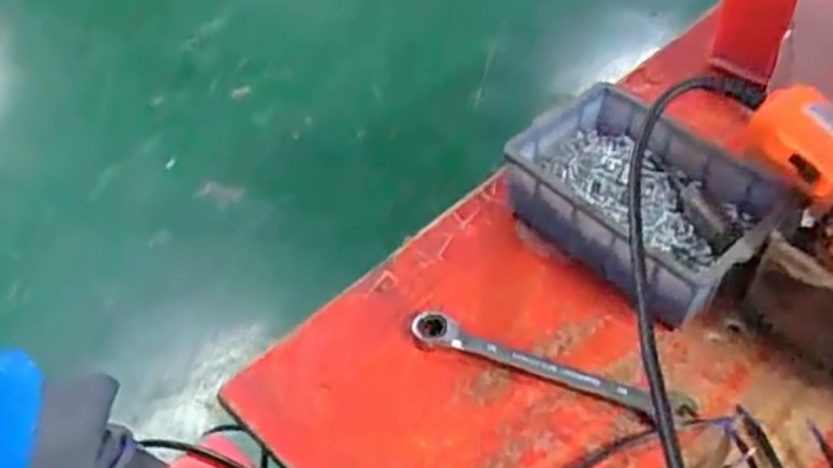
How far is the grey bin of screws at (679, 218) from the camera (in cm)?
48.4
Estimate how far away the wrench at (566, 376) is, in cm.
43.2
